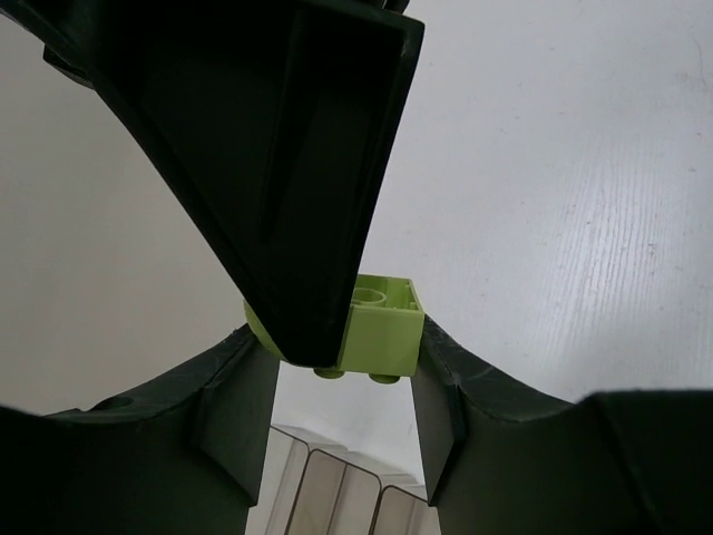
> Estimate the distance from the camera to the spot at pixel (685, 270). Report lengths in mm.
317
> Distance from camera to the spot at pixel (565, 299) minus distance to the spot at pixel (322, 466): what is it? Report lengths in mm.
-75
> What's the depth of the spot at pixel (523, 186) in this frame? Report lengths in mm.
419
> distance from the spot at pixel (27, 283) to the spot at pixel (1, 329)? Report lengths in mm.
44
